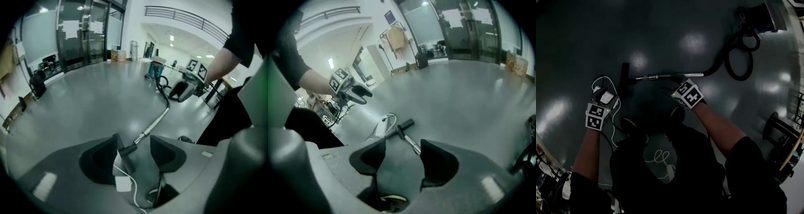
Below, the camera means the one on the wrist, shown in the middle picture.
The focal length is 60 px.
- the spot at (452, 90)-to-spot at (383, 72) depth gap: 74.5 in
- the spot at (428, 126)-to-spot at (376, 120) depth gap: 10.7 in
- the nozzle located at (404, 124)-to-spot at (366, 111) depth gap: 18.5 in
- the spot at (418, 113)-to-spot at (384, 90) depth gap: 32.0 in
